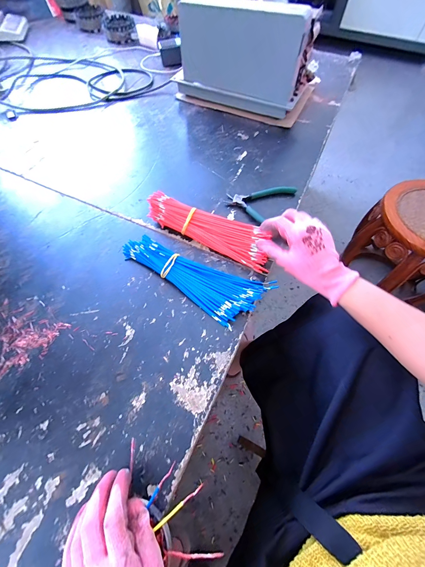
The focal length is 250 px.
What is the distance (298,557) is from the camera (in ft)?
1.07

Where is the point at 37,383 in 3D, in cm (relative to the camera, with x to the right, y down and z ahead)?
(-25.6, 14.6, 37.1)

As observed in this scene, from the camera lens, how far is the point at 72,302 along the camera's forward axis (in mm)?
431

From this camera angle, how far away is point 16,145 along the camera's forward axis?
62.2 cm

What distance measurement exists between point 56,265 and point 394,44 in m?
2.80

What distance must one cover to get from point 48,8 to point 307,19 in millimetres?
1116

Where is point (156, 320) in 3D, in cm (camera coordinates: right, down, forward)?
(-9.1, 6.1, 41.3)

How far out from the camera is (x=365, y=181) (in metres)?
1.35

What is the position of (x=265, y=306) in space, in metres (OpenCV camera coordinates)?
(0.211, 0.091, 1.006)

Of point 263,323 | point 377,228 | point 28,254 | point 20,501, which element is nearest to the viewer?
point 20,501

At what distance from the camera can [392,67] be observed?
1.88m

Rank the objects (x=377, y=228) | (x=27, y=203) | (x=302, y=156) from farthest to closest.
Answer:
(x=377, y=228)
(x=302, y=156)
(x=27, y=203)

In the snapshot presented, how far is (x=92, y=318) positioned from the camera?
415 mm

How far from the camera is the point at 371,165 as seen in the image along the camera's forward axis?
54.63 inches

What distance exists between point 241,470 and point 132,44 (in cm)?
146.9

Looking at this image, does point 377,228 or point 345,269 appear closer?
point 345,269

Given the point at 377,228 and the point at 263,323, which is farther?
the point at 263,323

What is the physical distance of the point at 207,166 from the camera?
589 millimetres

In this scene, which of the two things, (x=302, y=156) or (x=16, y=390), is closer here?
(x=16, y=390)

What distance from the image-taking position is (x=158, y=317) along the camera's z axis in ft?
1.36

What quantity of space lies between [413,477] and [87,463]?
1.427 ft

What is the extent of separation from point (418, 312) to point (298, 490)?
0.31 metres

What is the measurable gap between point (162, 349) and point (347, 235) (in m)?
1.11
